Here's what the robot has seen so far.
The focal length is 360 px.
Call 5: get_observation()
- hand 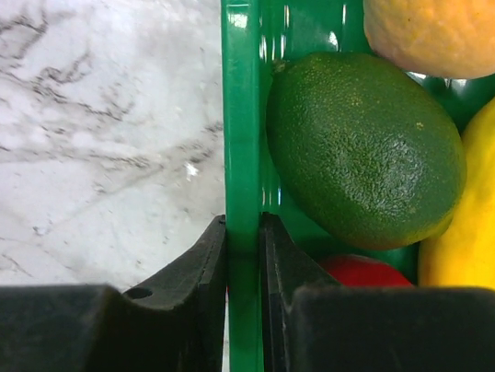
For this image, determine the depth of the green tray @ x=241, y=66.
I'd say 112 mm.

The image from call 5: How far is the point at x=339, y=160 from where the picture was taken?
Estimated at 116 mm.

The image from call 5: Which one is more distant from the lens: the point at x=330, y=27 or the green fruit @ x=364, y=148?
It's the point at x=330, y=27.

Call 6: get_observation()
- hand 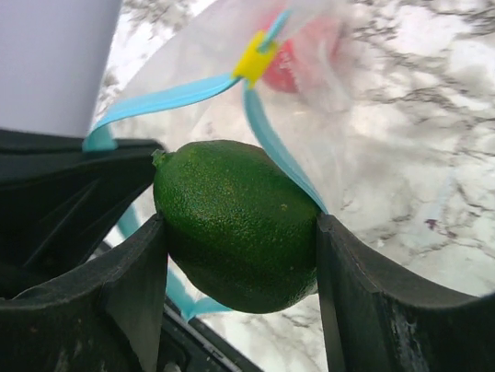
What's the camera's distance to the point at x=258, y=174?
Roughly 135 mm from the viewpoint.

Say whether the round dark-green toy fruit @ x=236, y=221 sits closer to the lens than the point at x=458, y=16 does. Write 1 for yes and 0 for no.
1

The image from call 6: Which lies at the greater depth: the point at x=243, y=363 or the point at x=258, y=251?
I'd go with the point at x=243, y=363.

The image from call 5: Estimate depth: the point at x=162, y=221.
Around 202 mm.

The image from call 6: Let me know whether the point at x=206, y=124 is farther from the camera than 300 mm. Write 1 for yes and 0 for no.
1

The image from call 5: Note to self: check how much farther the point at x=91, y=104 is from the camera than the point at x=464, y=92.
29 mm more distance.

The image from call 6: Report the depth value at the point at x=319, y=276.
Roughly 132 mm from the viewpoint.

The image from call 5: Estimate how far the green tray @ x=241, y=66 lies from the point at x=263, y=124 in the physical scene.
I'd say 24 mm.

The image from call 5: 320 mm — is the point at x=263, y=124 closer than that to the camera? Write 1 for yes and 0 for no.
1

